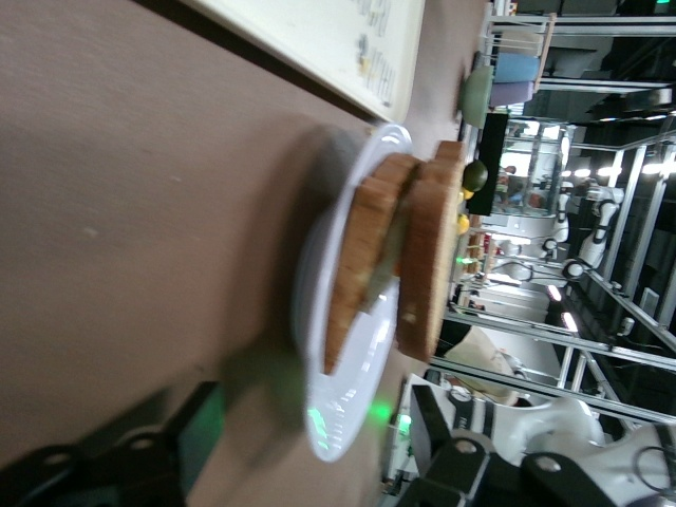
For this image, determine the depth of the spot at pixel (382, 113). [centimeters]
32.5

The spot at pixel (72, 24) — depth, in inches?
3.6

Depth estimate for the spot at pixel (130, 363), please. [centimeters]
12.5

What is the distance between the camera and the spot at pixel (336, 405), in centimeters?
26.8

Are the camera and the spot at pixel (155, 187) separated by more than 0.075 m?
yes

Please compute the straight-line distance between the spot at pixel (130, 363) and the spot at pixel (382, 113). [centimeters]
26.7

